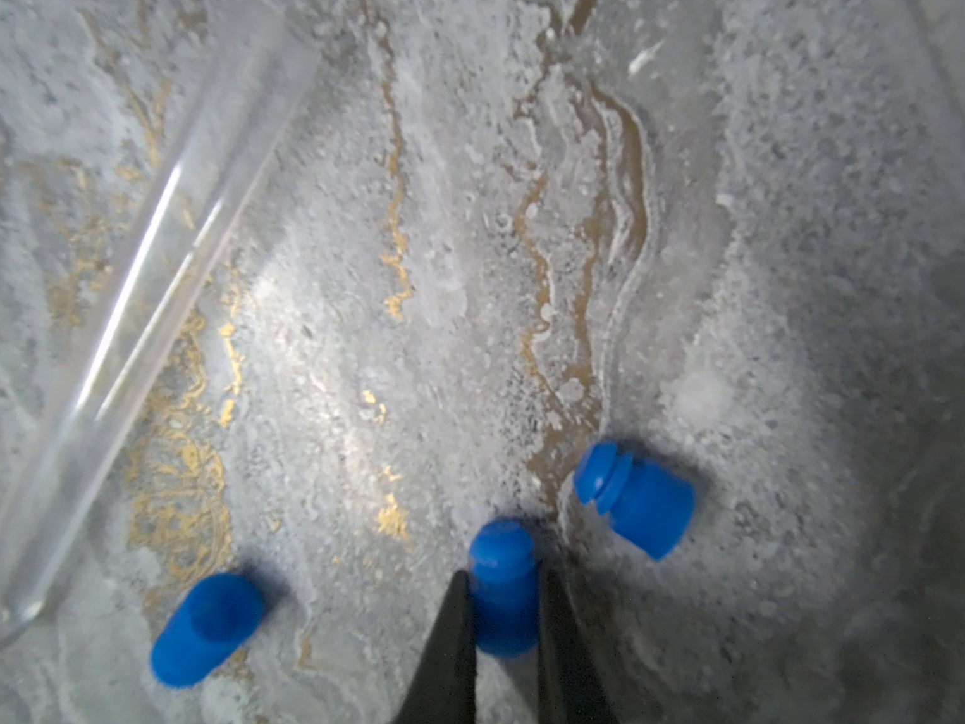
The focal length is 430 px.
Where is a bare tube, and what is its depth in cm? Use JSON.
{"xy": [263, 66], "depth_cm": 8.8}
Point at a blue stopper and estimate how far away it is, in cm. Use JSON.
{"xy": [221, 612], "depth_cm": 9.2}
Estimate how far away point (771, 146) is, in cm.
8.4
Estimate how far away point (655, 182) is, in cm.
8.6
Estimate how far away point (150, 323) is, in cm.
9.5
